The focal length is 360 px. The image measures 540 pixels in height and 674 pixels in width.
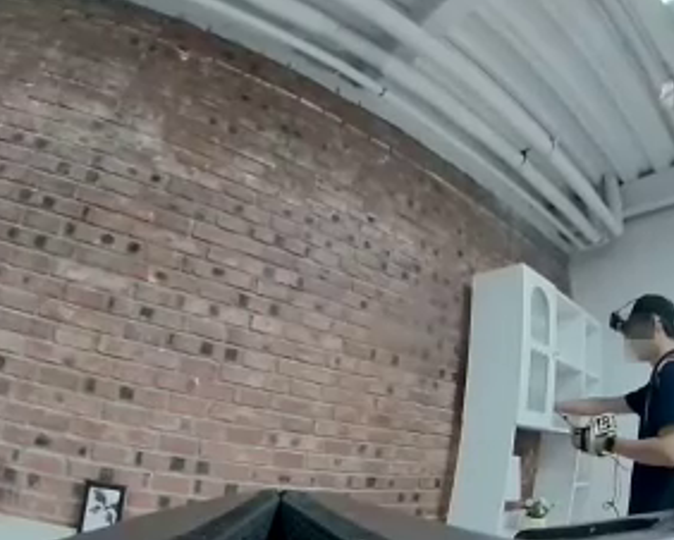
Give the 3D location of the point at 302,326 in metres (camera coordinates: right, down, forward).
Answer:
(-0.112, 0.185, 1.176)

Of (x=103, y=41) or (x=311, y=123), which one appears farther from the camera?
(x=311, y=123)

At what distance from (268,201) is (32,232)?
0.746m

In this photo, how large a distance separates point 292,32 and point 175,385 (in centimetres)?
134.4

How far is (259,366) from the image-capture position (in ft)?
3.467

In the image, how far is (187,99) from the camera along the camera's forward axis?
115.2 centimetres

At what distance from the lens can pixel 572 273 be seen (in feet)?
8.361

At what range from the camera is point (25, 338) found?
2.312 ft

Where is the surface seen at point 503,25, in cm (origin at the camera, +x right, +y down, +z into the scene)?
(79.0, -113.7, 151.2)

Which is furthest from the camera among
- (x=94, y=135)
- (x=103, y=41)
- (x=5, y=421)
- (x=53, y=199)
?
(x=103, y=41)

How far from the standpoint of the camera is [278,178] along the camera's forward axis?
127.2cm

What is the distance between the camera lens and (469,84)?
4.832ft

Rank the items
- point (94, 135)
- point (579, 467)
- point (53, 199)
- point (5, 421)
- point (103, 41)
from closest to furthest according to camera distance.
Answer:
point (5, 421) → point (53, 199) → point (94, 135) → point (103, 41) → point (579, 467)

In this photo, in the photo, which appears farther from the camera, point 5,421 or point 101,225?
point 101,225

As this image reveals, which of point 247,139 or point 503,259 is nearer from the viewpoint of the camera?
point 247,139

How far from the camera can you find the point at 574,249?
2.582m

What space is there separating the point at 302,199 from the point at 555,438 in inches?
69.21

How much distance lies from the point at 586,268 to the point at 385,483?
2216 mm

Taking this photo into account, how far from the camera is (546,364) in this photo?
4.775ft

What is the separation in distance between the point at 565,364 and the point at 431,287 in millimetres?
781

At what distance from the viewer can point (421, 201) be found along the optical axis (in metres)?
1.692

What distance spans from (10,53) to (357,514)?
1517 mm

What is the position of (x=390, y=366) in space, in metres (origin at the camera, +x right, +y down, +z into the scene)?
(0.211, 0.364, 1.350)
